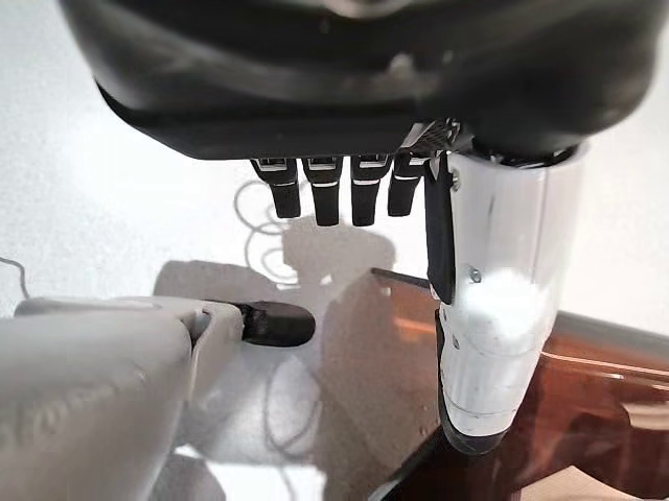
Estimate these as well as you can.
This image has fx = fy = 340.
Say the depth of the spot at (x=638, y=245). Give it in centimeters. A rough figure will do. About 65 centimeters.
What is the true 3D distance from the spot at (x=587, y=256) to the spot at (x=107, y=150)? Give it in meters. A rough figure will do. Roughly 0.82 meters.
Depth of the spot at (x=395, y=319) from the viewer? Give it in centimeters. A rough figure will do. 54 centimeters, roughly.
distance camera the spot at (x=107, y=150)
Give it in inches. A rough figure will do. 20 inches from the camera.
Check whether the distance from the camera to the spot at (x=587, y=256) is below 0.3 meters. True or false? false
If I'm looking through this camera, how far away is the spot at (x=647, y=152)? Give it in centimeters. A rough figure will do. Somewhere near 69 centimeters.
